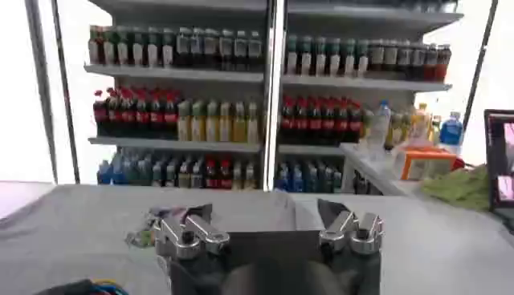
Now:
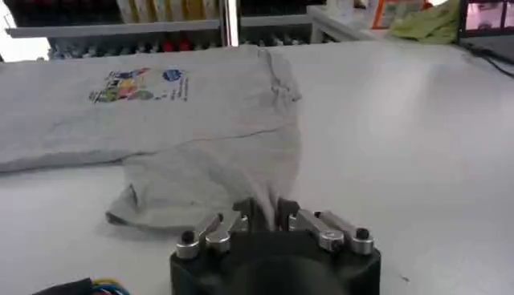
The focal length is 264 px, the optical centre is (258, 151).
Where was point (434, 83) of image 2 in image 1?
[467, 273]
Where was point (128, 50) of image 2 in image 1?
[176, 162]
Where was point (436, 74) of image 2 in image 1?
[468, 259]
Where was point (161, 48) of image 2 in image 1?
[204, 162]
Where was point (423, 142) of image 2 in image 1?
out of view
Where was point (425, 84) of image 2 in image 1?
[455, 273]
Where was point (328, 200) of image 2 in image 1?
out of view
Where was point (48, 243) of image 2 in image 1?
out of view
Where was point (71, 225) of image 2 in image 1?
out of view
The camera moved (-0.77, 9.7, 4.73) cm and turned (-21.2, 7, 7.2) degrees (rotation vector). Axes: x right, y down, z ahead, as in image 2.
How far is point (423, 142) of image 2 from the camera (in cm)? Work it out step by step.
In image 1: out of view, so can't triangulate
Depth by eye ≈ 30.5 cm
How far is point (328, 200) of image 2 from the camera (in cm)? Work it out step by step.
In image 1: out of view, so can't triangulate
Depth by eye ≈ 24.3 cm
